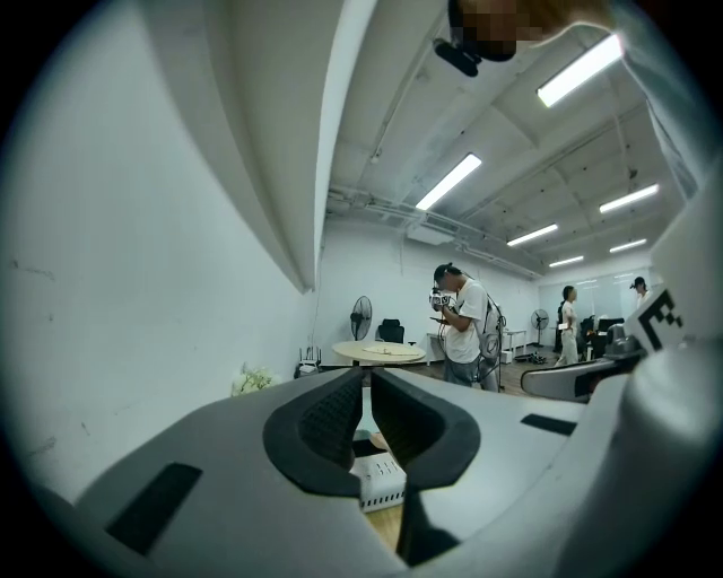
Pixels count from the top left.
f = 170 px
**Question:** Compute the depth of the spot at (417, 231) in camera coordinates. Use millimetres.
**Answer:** approx. 3262 mm

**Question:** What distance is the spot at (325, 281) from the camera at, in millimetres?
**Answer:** approx. 3082 mm

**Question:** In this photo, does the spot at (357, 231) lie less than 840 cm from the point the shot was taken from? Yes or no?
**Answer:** yes

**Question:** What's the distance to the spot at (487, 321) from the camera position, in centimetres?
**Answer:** approx. 108.9 cm

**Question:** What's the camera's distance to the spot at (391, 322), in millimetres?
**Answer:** approx. 3201 mm

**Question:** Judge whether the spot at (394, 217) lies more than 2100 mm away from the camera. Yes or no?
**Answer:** yes

